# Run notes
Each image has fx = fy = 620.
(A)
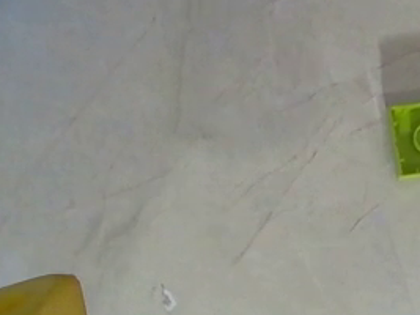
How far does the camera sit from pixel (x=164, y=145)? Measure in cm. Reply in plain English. Somewhere near 28.8 cm.
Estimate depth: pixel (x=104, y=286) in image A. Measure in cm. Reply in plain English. It's roughly 28.3 cm from the lens.
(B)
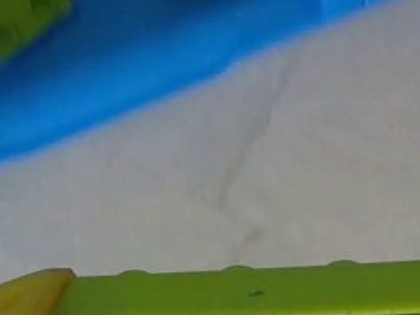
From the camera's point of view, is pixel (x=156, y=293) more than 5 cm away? Yep.
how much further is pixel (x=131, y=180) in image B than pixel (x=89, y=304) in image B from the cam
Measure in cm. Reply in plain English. My estimate is 14.1 cm.
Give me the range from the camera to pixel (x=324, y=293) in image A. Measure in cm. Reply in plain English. Close to 26.9 cm.
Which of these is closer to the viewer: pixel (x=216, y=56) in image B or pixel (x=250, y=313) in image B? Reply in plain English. It's pixel (x=250, y=313) in image B.
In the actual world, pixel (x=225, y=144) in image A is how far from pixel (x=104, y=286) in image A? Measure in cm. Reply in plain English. Looks like 8.0 cm.
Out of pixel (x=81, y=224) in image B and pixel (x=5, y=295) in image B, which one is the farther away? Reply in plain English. That would be pixel (x=81, y=224) in image B.
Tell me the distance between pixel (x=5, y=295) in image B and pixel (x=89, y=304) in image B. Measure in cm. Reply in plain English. They're about 1.1 cm apart.
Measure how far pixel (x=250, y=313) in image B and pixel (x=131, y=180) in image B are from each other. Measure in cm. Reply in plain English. Looks like 15.0 cm.
